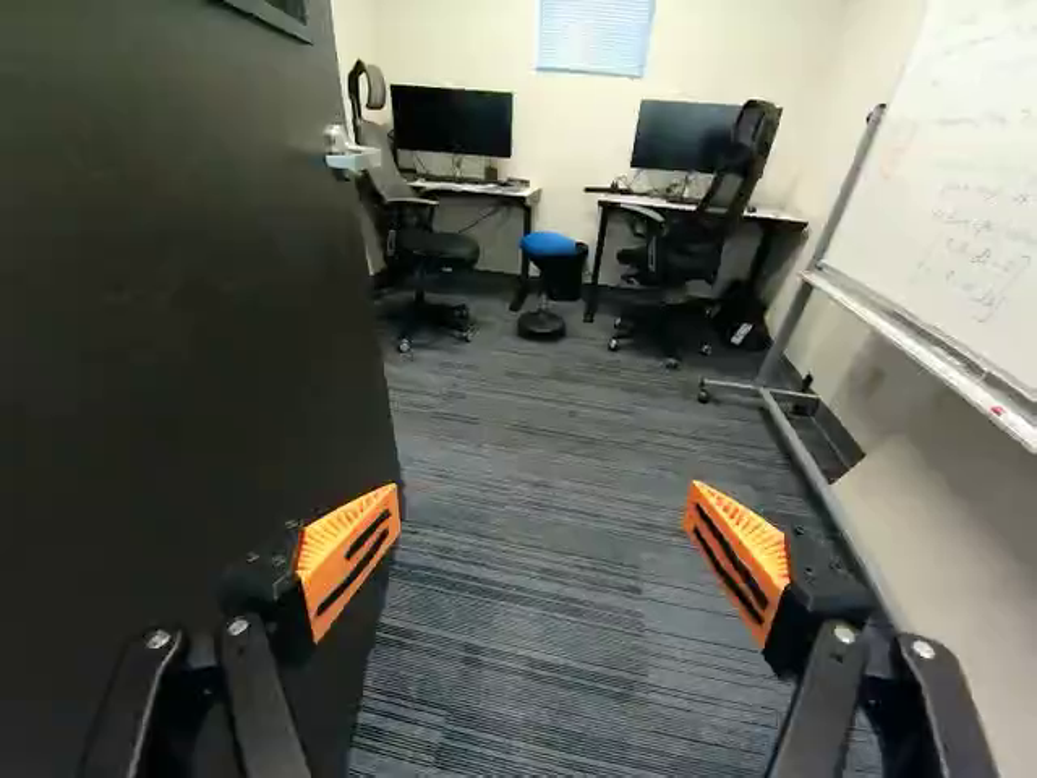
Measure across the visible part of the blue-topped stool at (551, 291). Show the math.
Actual span ~ 61.2 cm
Endpoints: (550, 339), (554, 233)
Apparent span = sqrt((554 - 550)**2 + (339 - 233)**2) = 106 px
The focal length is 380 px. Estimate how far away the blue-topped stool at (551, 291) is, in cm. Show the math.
Distance from the camera = focal length * actual span / apparent span = 380 * 61.2 / 106 = 219.4 cm
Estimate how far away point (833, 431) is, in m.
1.74
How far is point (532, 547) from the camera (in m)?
1.20
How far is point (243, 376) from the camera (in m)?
0.45
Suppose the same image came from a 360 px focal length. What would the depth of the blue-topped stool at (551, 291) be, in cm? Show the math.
Distance from the camera = focal length * actual span / apparent span = 360 * 61.2 / 106 = 207.8 cm
